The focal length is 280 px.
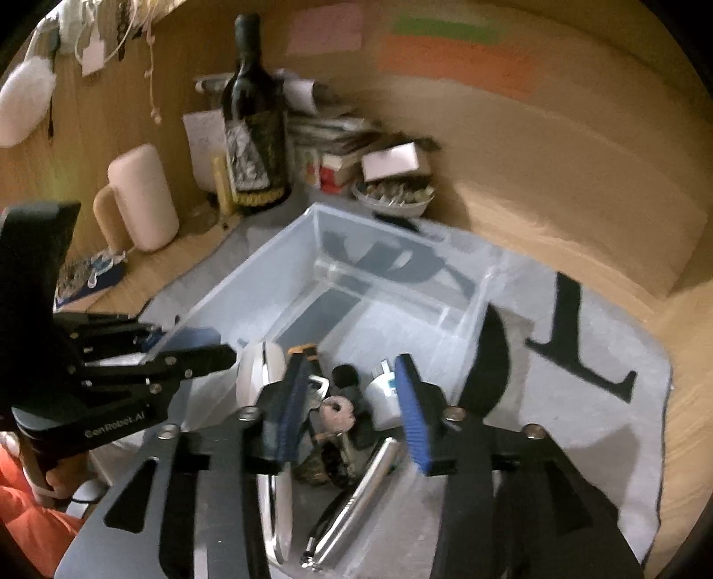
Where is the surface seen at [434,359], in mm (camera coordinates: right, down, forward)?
(70, 52, 215)

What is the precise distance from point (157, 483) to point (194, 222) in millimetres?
432

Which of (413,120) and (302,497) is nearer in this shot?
(302,497)

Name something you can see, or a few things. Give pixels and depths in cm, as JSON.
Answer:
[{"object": "keys", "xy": [338, 412], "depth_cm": 16.2}]

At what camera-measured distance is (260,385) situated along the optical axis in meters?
0.16

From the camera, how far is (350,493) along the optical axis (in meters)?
0.13

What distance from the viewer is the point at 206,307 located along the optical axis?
161 mm

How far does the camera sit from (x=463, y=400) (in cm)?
18.9

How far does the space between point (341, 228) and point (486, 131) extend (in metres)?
0.24

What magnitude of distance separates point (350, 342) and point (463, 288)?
0.336ft

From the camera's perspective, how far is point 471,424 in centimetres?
6.8

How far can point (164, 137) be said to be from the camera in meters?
0.30

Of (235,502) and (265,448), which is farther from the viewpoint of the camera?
(265,448)

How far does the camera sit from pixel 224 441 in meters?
0.06

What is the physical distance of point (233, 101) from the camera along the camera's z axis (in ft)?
0.74

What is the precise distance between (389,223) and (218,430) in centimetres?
29.3

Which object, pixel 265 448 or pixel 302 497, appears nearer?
pixel 265 448

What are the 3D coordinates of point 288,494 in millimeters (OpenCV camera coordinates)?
(-34, 110, 122)
